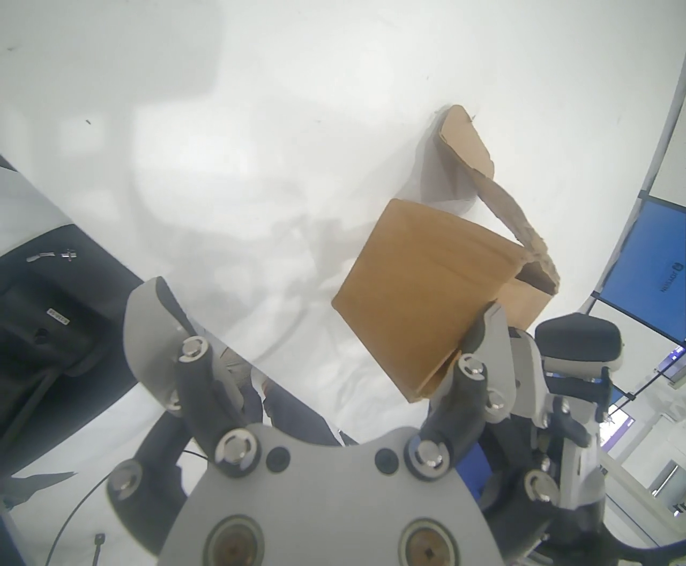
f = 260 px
**Camera distance of point x=259, y=334?**
16.1 centimeters

**For this image, is point x=221, y=125 less than 20 centimeters away from the camera? Return a boolean.**
true

**How far into the scene is point x=299, y=63, counting from the camera?**
9.6 centimeters

